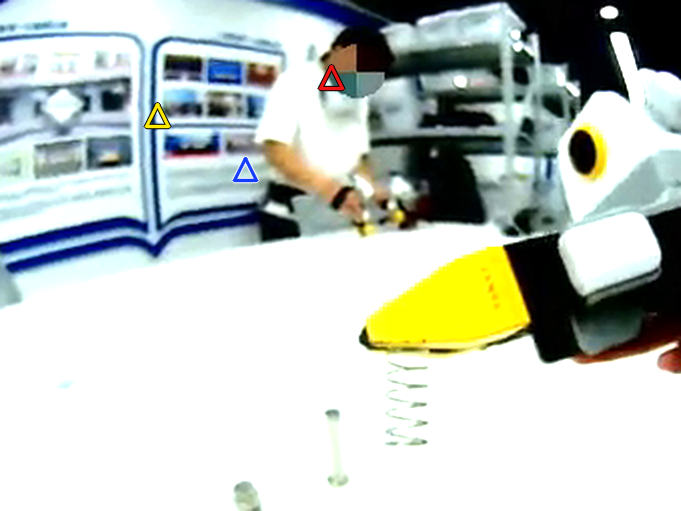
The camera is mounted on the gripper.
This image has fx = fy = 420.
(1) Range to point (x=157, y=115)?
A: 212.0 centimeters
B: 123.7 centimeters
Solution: A
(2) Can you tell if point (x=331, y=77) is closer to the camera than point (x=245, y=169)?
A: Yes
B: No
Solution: A
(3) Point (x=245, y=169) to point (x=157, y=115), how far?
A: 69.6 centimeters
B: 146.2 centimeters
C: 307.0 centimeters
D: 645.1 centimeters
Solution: A
